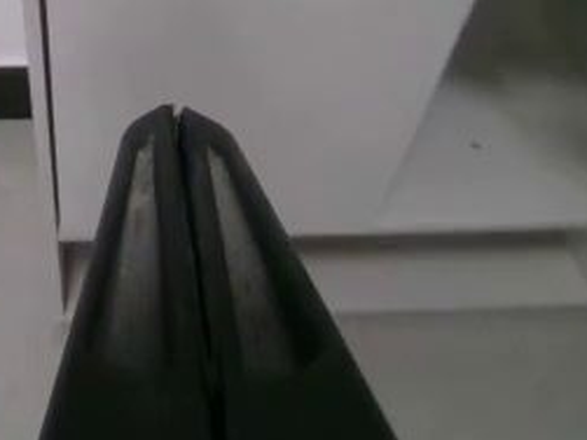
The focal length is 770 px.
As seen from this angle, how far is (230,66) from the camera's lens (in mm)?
491

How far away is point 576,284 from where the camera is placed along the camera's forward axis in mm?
881

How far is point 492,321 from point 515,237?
0.10m

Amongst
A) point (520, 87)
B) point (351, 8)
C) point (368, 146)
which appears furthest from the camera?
point (520, 87)

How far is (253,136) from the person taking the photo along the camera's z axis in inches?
21.57

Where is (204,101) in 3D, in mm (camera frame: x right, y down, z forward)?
(-61, -79, 510)

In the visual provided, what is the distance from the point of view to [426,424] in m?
0.76

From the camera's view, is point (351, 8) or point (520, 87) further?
point (520, 87)

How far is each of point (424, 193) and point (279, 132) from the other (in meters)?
0.20

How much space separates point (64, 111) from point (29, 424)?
0.32 meters

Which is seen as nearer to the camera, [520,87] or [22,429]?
[22,429]

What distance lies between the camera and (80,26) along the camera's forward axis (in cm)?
43.5

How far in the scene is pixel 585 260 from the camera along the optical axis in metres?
0.87

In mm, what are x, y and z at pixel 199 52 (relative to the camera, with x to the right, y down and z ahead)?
(-60, -106, 475)

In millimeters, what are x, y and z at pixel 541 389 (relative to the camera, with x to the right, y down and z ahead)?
(228, 160, 810)

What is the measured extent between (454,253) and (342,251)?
119 mm

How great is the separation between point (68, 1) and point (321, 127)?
210 millimetres

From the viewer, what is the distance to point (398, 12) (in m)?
0.49

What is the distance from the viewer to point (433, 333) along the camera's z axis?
0.82 m

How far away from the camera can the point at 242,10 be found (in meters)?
0.46

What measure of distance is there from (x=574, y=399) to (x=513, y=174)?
0.23 m

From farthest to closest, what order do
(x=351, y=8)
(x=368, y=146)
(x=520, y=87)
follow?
(x=520, y=87)
(x=368, y=146)
(x=351, y=8)
